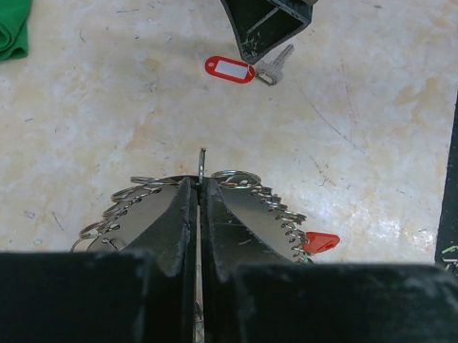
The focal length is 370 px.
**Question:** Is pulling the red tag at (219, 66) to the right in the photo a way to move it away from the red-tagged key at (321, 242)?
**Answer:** no

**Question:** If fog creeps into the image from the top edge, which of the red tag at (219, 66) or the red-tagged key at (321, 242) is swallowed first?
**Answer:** the red tag

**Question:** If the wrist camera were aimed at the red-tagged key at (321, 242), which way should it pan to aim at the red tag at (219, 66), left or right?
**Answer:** left

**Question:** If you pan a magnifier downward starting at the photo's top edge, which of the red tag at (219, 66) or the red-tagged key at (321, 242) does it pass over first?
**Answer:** the red tag

